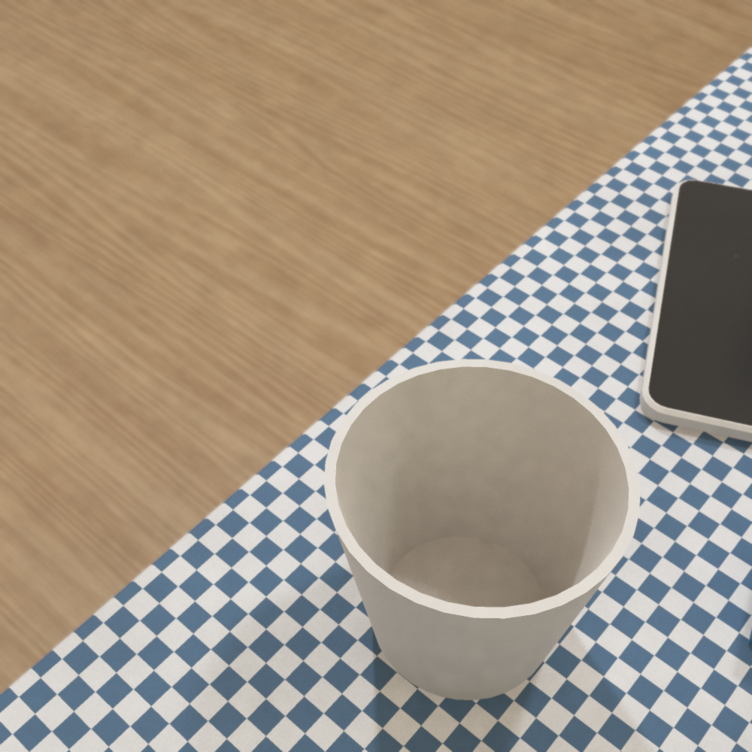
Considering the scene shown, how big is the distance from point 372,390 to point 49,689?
140mm

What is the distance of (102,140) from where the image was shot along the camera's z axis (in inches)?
75.76

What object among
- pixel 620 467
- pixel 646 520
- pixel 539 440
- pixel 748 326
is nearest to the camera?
pixel 620 467

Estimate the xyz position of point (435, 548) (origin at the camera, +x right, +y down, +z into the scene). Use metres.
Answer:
(0.020, 0.059, 0.348)

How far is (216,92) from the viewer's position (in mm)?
2028

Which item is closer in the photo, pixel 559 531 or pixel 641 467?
pixel 559 531

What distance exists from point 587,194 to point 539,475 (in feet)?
0.666

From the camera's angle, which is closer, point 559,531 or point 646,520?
point 559,531

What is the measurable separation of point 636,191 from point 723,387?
129 millimetres

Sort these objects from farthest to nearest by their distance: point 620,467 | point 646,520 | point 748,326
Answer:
point 748,326 > point 646,520 > point 620,467

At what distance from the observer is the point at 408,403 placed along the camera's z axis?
12.08 inches

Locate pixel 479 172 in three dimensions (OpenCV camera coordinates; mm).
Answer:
(189, -372, 1862)

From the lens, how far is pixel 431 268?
5.559 feet

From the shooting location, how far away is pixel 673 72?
2.078 metres

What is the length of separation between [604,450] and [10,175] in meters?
1.768

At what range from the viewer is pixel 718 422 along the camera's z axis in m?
0.380

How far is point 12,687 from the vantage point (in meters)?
0.320

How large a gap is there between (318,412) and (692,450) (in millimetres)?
1129

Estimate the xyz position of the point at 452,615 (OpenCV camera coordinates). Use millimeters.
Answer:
(19, 59, 252)

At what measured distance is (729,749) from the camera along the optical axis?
0.307 m

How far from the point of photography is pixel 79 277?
1.679 m

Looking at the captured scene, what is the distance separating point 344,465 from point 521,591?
89 mm

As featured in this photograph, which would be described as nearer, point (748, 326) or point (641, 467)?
point (641, 467)
